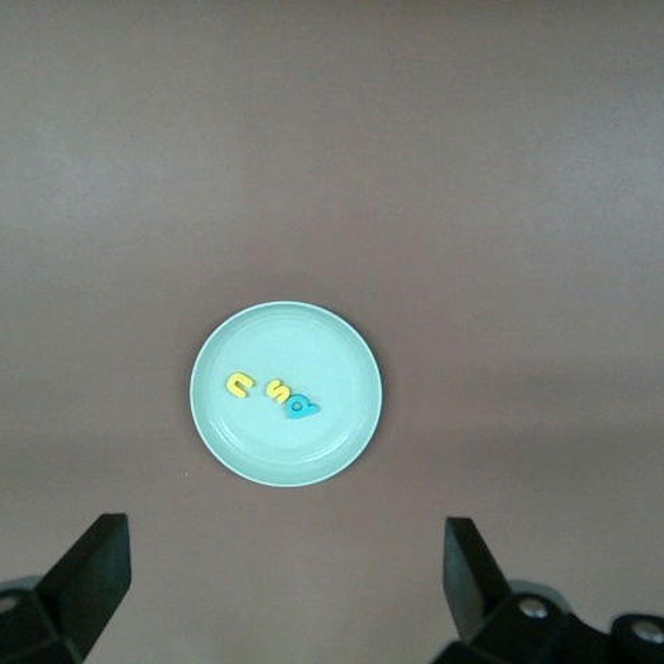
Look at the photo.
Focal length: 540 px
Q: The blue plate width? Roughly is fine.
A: 20 centimeters
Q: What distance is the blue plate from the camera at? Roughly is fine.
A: 58 centimeters
